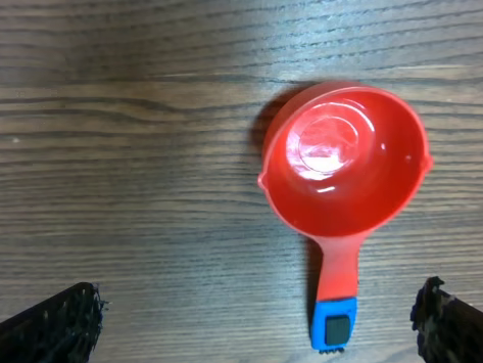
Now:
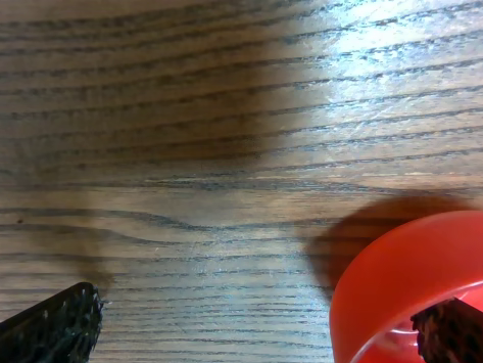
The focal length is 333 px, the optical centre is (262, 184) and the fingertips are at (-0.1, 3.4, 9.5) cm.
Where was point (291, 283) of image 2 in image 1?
[239, 152]
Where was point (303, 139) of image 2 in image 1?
[241, 48]
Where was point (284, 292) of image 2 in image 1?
[236, 159]
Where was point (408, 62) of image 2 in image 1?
out of view
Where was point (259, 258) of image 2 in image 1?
[218, 132]
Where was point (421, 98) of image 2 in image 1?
[309, 21]
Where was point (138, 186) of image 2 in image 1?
[140, 80]
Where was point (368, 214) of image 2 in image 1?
[284, 99]
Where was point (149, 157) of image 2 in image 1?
[147, 61]
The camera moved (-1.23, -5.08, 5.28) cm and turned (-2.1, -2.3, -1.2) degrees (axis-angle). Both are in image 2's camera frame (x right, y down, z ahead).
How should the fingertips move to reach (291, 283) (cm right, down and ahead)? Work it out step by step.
In image 1: (239, 152)
Lens distortion: small
Without the rotation = (239, 152) rotated by (2.1, 2.3, 1.2) degrees = (253, 139)
Disparity in y = 139 - 283 = -144 px
Pixels from centre = 139 - 184 = -45 px
Depth = (focal length * move down - pixels from centre * move ahead) / disparity = (333 * (-5.08) - (-45) * 5.28) / (-144) = (-1691.64 - (-237.6)) / (-144) = -1454.04 / (-144) = 10.1 cm
Right of the camera = (x - centre x) * depth / focal length = (291 - 262) * 10.1 / 333 = 0.9 cm
Down from the camera = (y - centre y) * depth / focal length = (283 - 184) * 10.1 / 333 = 3.0 cm
From the fingertips = (right, down, depth) - fingertips = (0.9, 3.0, 10.1) - (-0.1, 3.4, 9.5) = (1.0, -0.4, 0.6) cm
Between the fingers? maybe
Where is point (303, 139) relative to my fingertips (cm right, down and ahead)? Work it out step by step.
In image 1: (241, 48)
Lens distortion: small
Without the rotation = (241, 48) rotated by (2.1, 2.3, 1.2) degrees = (257, 33)
Disparity in y = 33 - 139 = -106 px
Pixels from centre = 33 - 184 = -151 px
Depth = (focal length * move down - pixels from centre * move ahead) / disparity = (333 * (-5.08) - (-151) * 5.28) / (-106) = (-1691.64 - (-797.28)) / (-106) = -894.36 / (-106) = 8.4 cm
Right of the camera = (x - centre x) * depth / focal length = (303 - 262) * 8.4 / 333 = 1.0 cm
Down from the camera = (y - centre y) * depth / focal length = (139 - 184) * 8.4 / 333 = -1.1 cm
From the fingertips = (right, down, depth) - fingertips = (1.0, -1.1, 8.4) - (-0.1, 3.4, 9.5) = (1.1, -4.5, -1.1) cm
Between the fingers? no
